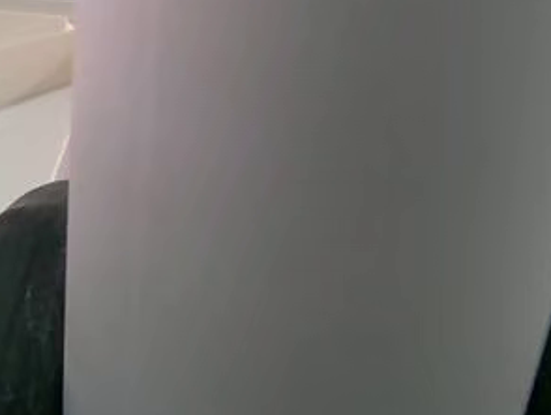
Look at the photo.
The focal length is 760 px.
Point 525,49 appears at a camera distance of two inches.
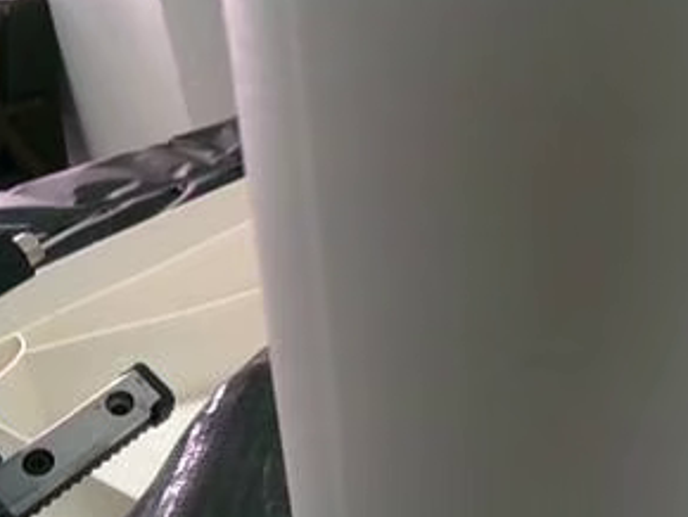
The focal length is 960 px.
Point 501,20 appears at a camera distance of two inches.
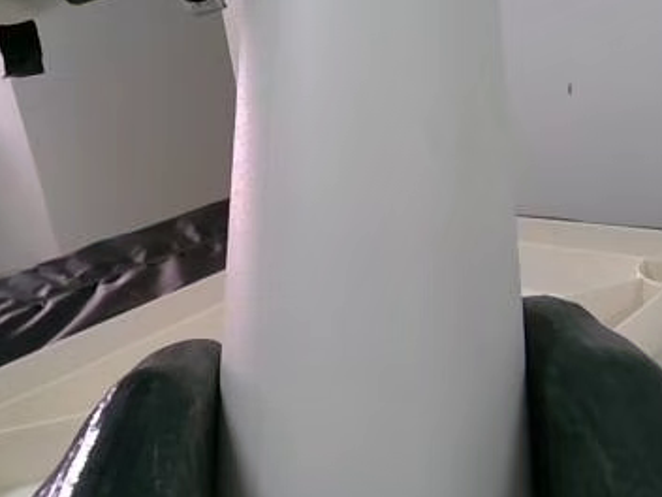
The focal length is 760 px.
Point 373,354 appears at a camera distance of three inches.
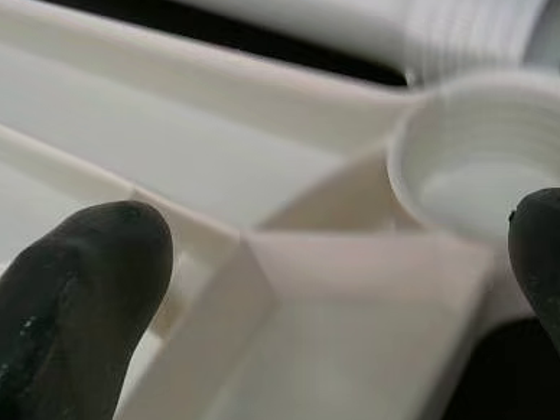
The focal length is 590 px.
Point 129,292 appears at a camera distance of three inches.
